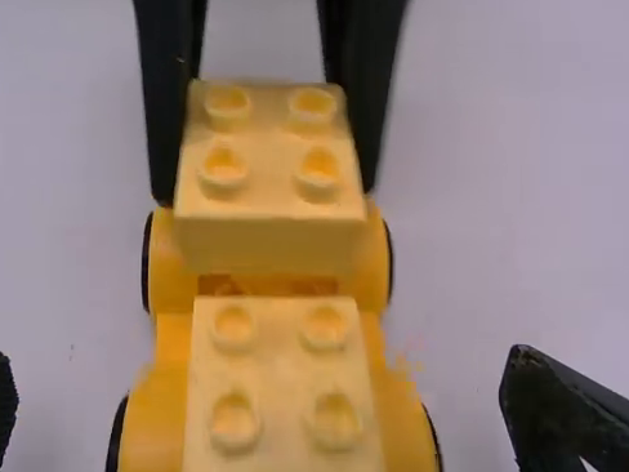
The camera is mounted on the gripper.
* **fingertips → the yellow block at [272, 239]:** 1 inch
